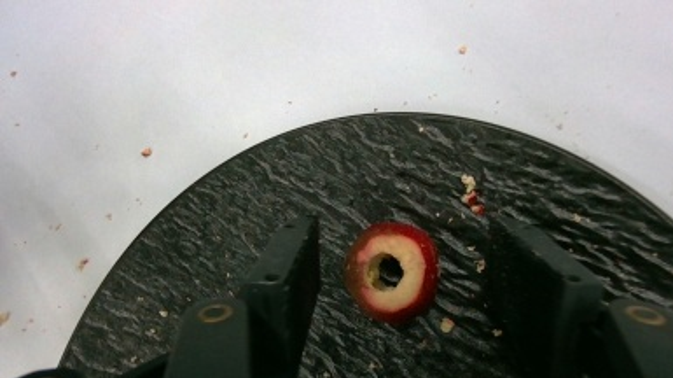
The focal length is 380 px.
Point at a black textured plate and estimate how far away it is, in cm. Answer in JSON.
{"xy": [364, 170], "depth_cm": 12.7}
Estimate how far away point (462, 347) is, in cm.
11.4
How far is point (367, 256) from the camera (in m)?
0.109
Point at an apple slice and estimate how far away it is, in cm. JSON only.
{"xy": [392, 272], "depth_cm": 11.0}
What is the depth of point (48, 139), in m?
0.185
